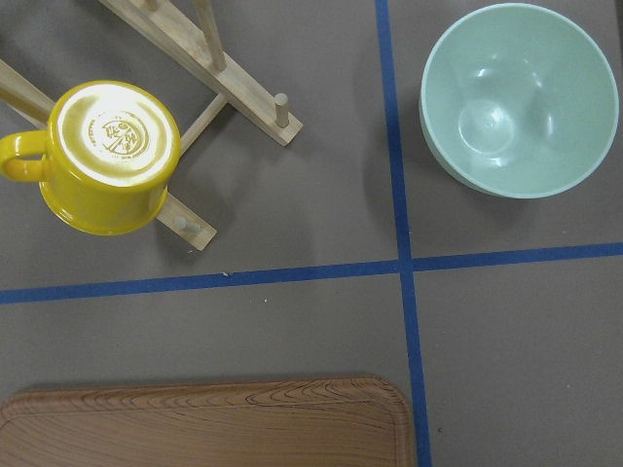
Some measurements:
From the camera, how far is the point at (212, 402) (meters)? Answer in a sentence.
The z-distance from the camera to the point at (212, 402) is 0.32 m.
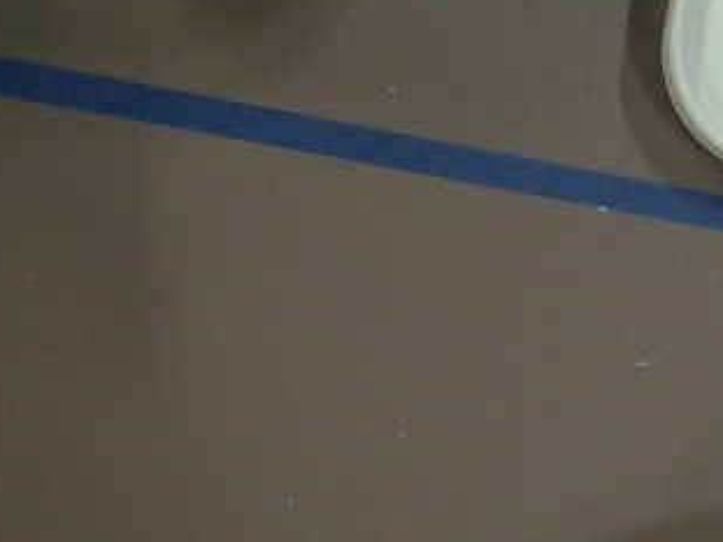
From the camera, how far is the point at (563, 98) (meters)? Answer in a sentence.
The z-distance from the camera to the point at (563, 98) is 0.32 m.
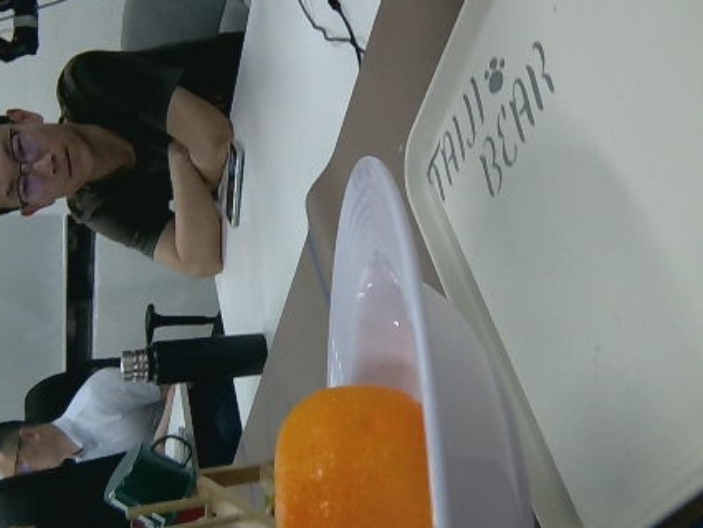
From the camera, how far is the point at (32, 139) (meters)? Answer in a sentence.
The z-distance from the camera to the point at (32, 139) is 1.31 m.
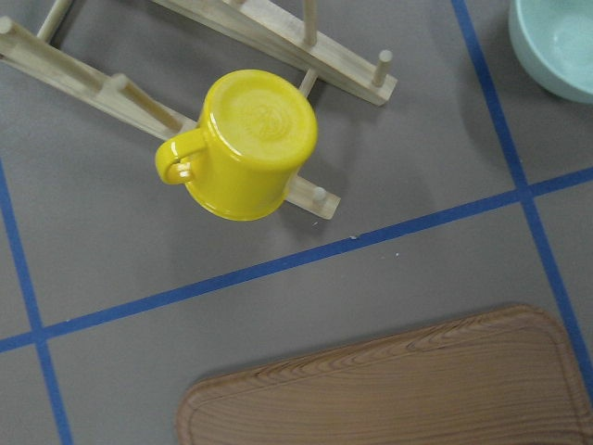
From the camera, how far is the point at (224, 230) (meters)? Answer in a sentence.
The z-distance from the camera to the point at (224, 230) is 0.35 m.
